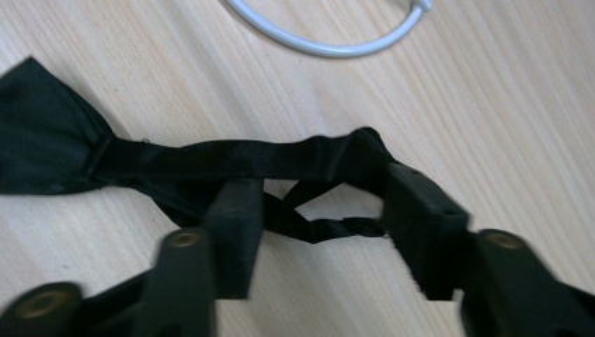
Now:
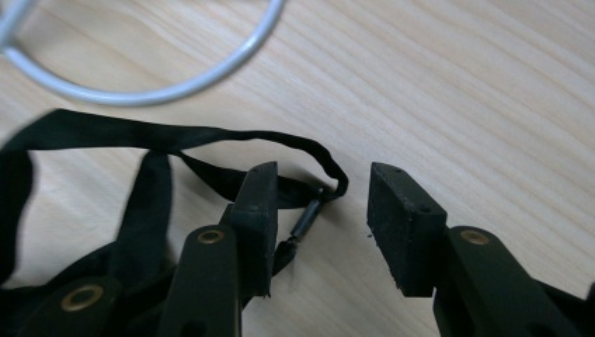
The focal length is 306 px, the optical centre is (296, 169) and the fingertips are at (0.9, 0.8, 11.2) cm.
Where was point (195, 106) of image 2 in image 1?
[328, 70]
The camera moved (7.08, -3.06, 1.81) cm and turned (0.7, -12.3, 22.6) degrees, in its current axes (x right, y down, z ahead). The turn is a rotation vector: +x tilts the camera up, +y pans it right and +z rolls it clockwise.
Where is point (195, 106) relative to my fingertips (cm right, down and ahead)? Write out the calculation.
In image 1: (328, 70)
Lens distortion: small
Corrected for the turn = (328, 70) rotated by (-0.7, 12.3, -22.6) degrees = (353, 53)
Parallax in x = 353 − 195 = 158 px
Pixels from centre = 353 − 296 = 57 px
Depth = (focal length × move right − pixels from centre × move ahead) ÷ parallax = (306 × 7.08 − 57 × 1.81) ÷ 158 = (2166.48 − 103.17) ÷ 158 = 2063.31 ÷ 158 = 13.1 cm
Right of the camera = (x − centre x) × depth ÷ focal length = (195 − 296) × 13.1 ÷ 306 = -4.3 cm
Down from the camera = (y − centre y) × depth ÷ focal length = (106 − 169) × 13.1 ÷ 306 = -2.7 cm
From the fingertips = (right, down, depth) − fingertips = (-4.3, -2.7, 13.1) − (0.9, 0.8, 11.2) = (-5.2, -3.5, 1.9) cm
Is that point where the fingertips would close? no
